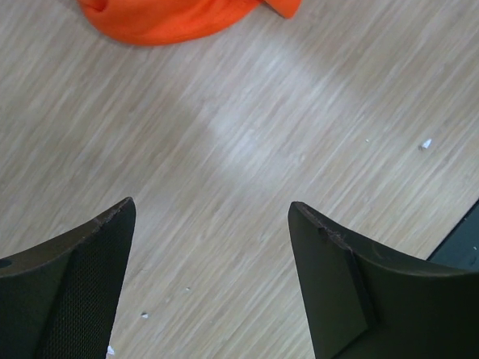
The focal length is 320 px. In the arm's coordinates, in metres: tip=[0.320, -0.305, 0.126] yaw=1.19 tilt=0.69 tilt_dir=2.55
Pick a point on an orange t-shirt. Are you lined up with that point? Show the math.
Orange t-shirt: pixel (164, 4)
Where the gripper would land if it went straight down: (192, 161)
Error right in the picture ≈ -0.019 m
Error up in the picture ≈ 0.106 m
Picture right, in the arm's axes = (cos(yaw), sin(yaw)) = (cos(1.19), sin(1.19)) = (0.372, 0.928)
Picture up, in the arm's axes = (-sin(yaw), cos(yaw)) = (-0.928, 0.372)
Move = error right × picture right + error up × picture up = -0.019 × (0.372, 0.928) + 0.106 × (-0.928, 0.372) = (-0.105, 0.022) m
Target = tip + move = (0.320, -0.305) + (-0.105, 0.022) = (0.215, -0.283) m
Distance to move = √((-0.105)² + 0.022²) = 0.107 m
Lined up (within 0.02 m)? 0.107 ≥ 0.02, so no
